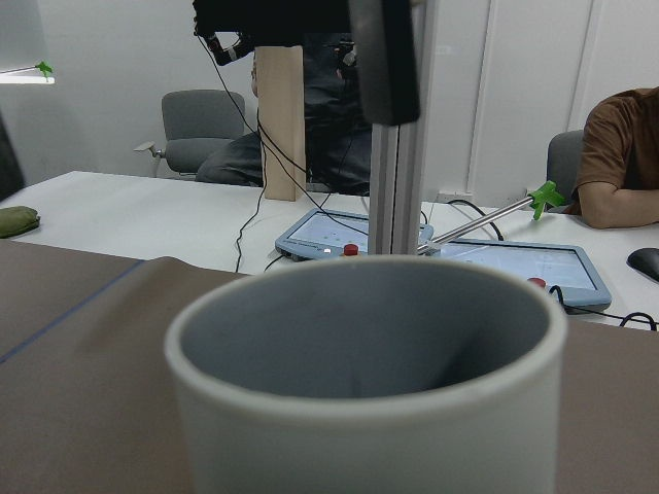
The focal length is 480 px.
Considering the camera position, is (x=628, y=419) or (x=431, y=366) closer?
(x=431, y=366)

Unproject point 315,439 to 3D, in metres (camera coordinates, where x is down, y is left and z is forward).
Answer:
(0.030, 0.002, 0.074)

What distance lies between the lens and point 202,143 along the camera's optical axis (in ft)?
8.10

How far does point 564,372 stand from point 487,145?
202.3 centimetres

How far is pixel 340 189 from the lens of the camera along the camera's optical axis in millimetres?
1490

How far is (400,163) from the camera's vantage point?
1.810 feet

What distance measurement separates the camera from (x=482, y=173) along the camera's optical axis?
2.42m

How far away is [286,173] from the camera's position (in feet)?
4.20

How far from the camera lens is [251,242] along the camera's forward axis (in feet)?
3.49

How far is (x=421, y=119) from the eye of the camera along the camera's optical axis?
523 millimetres

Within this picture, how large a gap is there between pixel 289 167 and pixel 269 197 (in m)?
0.11

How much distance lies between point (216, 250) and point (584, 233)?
0.84 m

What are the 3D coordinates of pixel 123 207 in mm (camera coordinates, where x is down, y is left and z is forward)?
(-102, 557, 1277)

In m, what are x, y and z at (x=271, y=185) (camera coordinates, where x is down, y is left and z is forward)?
(-0.164, 0.163, 1.305)

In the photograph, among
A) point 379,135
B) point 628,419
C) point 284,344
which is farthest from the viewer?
point 379,135

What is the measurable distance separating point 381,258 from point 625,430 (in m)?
0.43

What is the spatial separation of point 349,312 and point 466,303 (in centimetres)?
3.4

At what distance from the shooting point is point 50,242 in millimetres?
1067

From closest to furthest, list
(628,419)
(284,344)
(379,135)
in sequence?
(284,344), (628,419), (379,135)

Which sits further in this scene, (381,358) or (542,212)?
(542,212)

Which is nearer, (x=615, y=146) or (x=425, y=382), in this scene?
(x=425, y=382)

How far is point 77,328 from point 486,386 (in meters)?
0.61

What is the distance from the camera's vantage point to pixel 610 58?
6.857 feet
